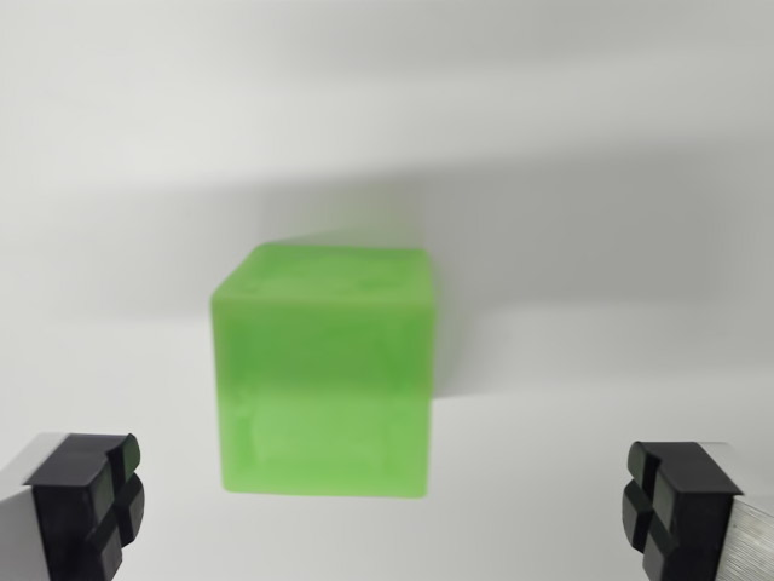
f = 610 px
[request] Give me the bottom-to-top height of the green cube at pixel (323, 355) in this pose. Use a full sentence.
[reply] In this pose, the height of the green cube at pixel (323, 355) is 5.0 cm.
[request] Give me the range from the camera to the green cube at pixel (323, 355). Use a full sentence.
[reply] The green cube at pixel (323, 355) sits 14.9 cm from the camera.
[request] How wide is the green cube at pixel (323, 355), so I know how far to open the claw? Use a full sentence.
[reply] Width-wise, the green cube at pixel (323, 355) comes in at 5.2 cm.
